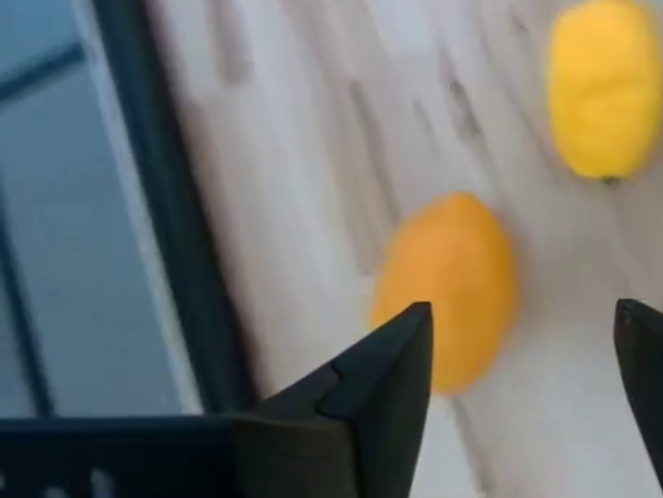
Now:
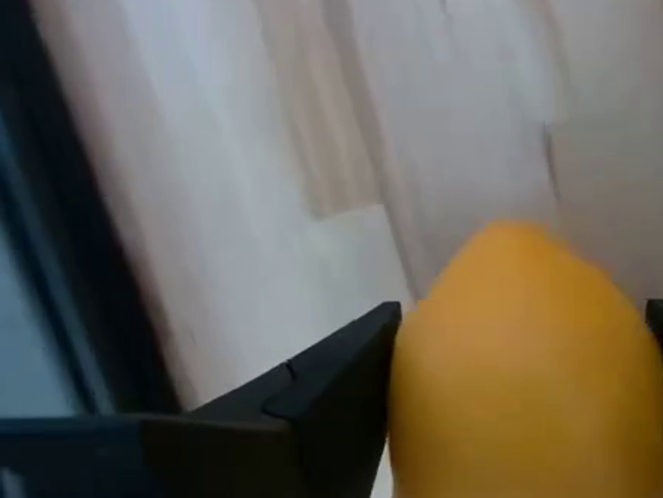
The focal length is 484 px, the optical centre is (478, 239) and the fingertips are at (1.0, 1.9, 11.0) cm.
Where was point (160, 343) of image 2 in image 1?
[249, 358]
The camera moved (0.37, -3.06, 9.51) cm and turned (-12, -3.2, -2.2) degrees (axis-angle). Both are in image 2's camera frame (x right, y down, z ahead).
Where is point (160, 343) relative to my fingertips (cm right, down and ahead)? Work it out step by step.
Match in image 1: (249, 358)
Lens distortion: small
Corrected for the turn = (249, 358) rotated by (12, 3.2, 2.2) degrees = (285, 245)
Parallax in x = 285 − 160 = 125 px
Pixels from centre = 285 − 478 = -193 px
Depth = (focal length × move right − pixels from centre × move ahead) / parallax = (484 × 0.37 − (-193) × 9.51) / 125 = (179.08 − (-1835.43)) / 125 = 2014.51 / 125 = 16.1 cm
Right of the camera ≈ -10.7 cm
Down from the camera ≈ 3.5 cm
From the fingertips = (right, down, depth) − fingertips = (-10.7, 3.5, 16.1) − (1.0, 1.9, 11.0) = (-11.7, 1.6, 5.1) cm
Would closing now pinch that exact spot? no
